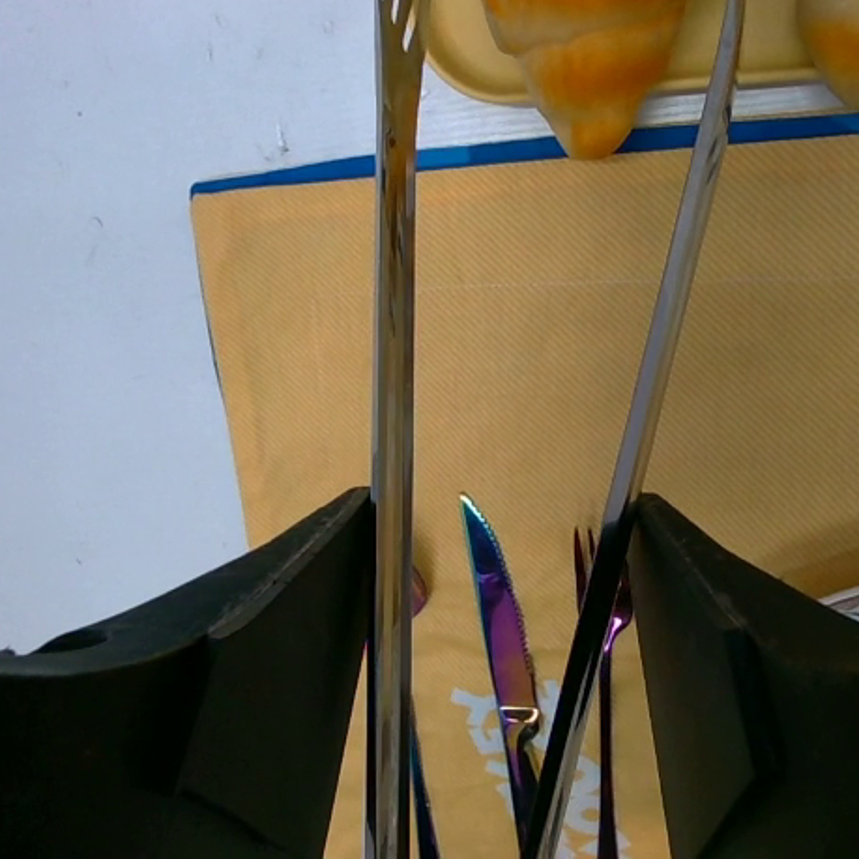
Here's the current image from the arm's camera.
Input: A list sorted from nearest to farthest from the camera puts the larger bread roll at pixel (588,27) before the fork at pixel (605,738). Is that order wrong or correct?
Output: Correct
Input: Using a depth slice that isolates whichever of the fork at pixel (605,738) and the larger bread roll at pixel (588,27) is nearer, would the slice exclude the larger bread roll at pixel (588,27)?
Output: No
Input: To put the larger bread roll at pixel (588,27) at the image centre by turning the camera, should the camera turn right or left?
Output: Right
